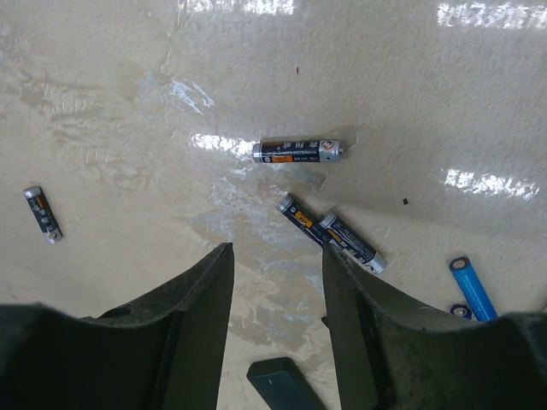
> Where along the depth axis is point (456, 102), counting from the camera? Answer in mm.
I'd say 140mm.
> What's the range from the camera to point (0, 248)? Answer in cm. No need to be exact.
Close to 28cm.
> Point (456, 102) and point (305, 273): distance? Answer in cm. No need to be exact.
My estimate is 12cm.
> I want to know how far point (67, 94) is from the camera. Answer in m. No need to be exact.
About 0.19m.
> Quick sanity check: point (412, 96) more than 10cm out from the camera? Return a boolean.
True
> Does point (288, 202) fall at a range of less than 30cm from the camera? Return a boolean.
True
